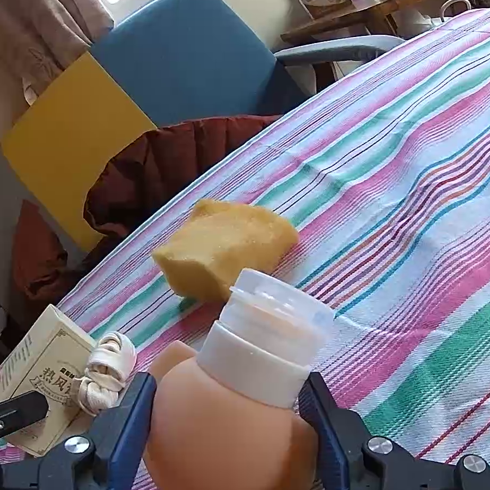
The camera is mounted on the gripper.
Q1. Set the gripper width for the white cap seen at (x=270, y=333): how wide is it? No need to be exact.
A1. 3 cm

Q2. Need the farther of the white cap seen at (x=270, y=333) and the box seen at (x=52, y=355) from the camera.
A2. the box

Q3. Tell me how far into the scene the peach squeeze bottle sits, measured from the camera. No need to be exact.
A3. 9 cm

